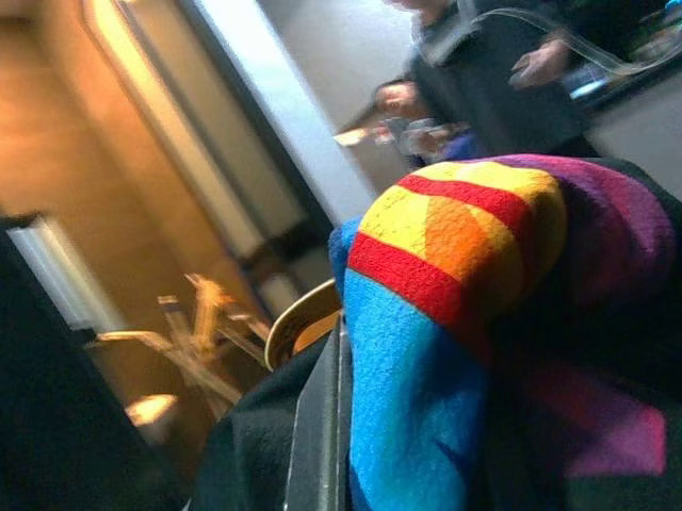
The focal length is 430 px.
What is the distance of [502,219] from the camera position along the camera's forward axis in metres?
0.062

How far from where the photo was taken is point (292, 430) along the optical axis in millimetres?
75

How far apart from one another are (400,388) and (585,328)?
0.039 meters

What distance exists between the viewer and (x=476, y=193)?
65mm

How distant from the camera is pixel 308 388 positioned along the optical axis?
7.3cm

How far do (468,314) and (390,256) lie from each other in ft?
0.046

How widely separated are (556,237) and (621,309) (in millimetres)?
22

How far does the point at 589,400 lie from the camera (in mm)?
67

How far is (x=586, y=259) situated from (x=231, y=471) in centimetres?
7.7

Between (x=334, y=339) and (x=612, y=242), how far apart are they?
0.051 meters

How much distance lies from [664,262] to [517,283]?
0.107 feet

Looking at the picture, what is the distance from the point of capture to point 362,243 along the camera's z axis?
2.71 inches

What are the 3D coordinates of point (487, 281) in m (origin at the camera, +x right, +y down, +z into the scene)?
(0.021, 0.005, 0.062)

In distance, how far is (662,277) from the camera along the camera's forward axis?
0.258ft

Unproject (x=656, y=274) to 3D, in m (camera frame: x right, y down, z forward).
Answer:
(0.057, 0.004, 0.077)

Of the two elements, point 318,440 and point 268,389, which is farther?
point 268,389

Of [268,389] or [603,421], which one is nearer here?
[603,421]

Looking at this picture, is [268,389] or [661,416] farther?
[268,389]

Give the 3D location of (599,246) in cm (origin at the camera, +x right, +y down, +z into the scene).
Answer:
(4.4, -0.1, 7.4)

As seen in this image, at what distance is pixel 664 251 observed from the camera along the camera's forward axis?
0.076 meters

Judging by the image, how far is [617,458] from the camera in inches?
2.46
